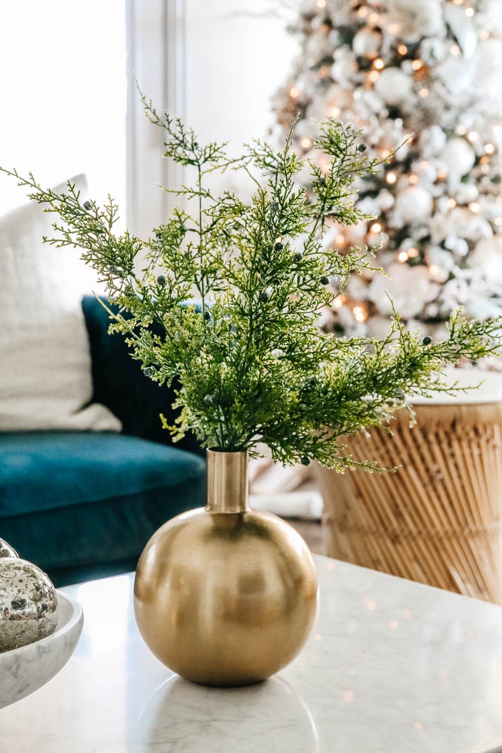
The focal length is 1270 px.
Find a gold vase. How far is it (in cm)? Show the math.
Position in the image: (227, 586)
Opposite edges: (222, 685), (229, 453)
Size in pixels = √((229 - 222)² + (685 - 453)²) = 232 px
True size ≈ 23.5 cm
Distance from the camera = focal length · true size / size in pixels = 1270 · 23.5 / 232 = 128.6 cm
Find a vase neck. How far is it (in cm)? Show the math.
Position in the image: (227, 482)
Opposite edges: (227, 453), (227, 512)
Size in pixels = 512 - 453 = 59 px
True size ≈ 6.2 cm
Distance from the camera = focal length · true size / size in pixels = 1270 · 6.2 / 59 = 133.5 cm
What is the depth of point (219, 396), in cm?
127.9
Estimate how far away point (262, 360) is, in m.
1.280
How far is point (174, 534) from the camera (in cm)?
129.7
